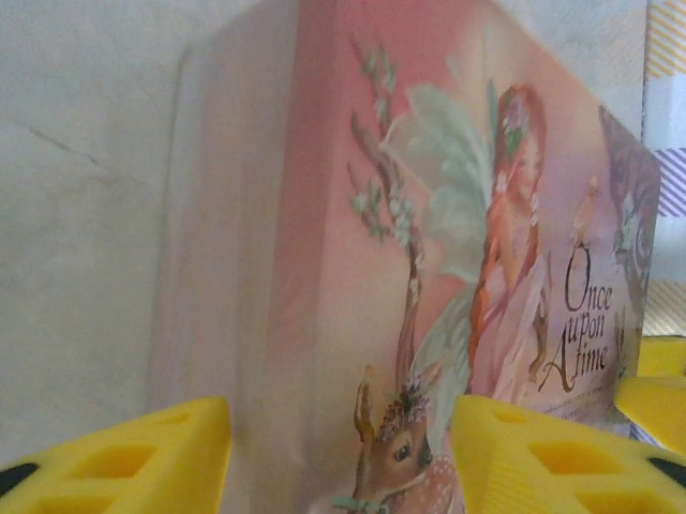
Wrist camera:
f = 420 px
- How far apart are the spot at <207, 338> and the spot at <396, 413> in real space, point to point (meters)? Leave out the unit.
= 0.049
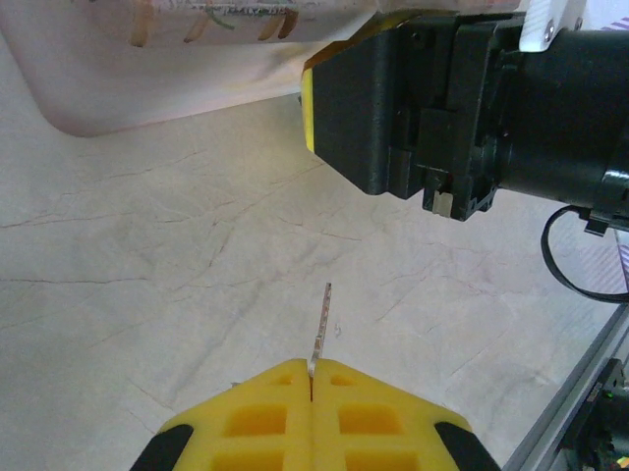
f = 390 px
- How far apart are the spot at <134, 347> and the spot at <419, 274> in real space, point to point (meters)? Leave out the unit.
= 0.186
